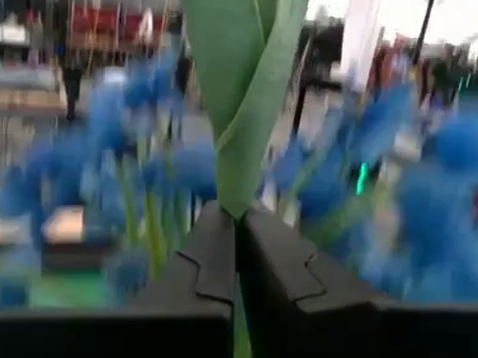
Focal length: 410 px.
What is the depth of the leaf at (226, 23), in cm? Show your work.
Physical size ≈ 1.7 cm
Edges: (189, 33), (259, 16)
Apparent size = √((259 - 189)² + (33 - 16)²) = 72 px
Depth = focal length × physical size / apparent size = 410 × 1.7 / 72 = 9.7 cm
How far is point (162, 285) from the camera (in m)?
0.06
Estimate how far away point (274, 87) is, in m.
0.10
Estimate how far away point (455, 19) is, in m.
3.57
